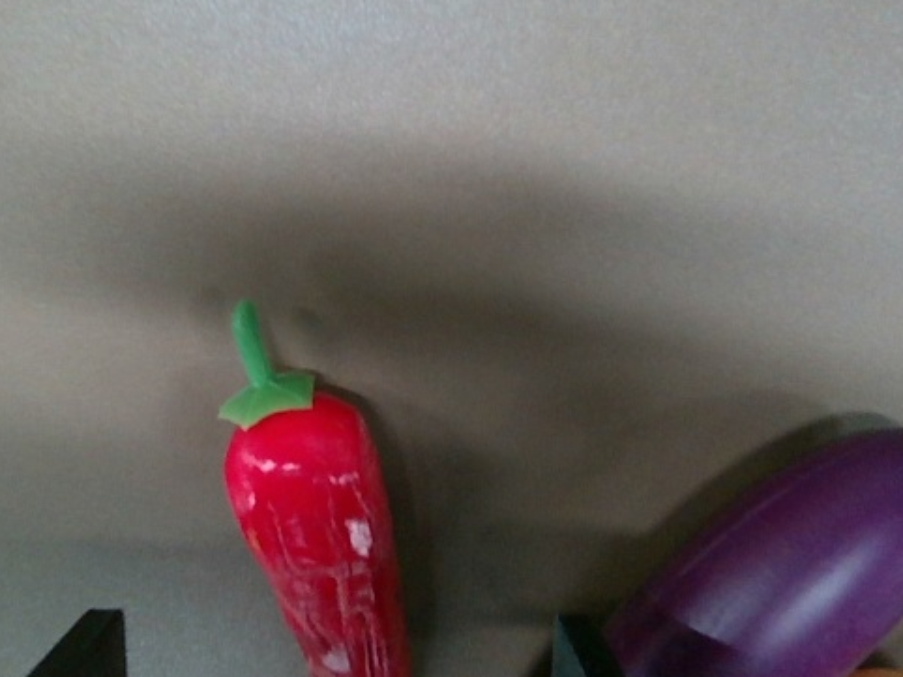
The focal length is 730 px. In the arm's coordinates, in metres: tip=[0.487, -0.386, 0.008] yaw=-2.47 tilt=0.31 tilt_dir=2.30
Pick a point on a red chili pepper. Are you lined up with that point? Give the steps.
Red chili pepper: pixel (325, 589)
Spot straight below the gripper: (342, 628)
Gap right in the image ≈ -0.003 m
Gap up in the image ≈ 0.019 m
Image right, in the arm's axes = (cos(yaw), sin(yaw)) = (cos(-2.47), sin(-2.47)) = (-0.783, -0.622)
Image up, in the arm's axes = (-sin(yaw), cos(yaw)) = (0.622, -0.783)
Move = gap right × image right + gap up × image up = -0.003 × (-0.783, -0.622) + 0.019 × (0.622, -0.783) = (0.014, -0.013) m
Target = tip + move = (0.487, -0.386) + (0.014, -0.013) = (0.501, -0.399) m
Distance to move = √(0.014² + (-0.013)²) = 0.019 m
Lined up (within 0.02 m)? 0.019 < 0.02, so yes
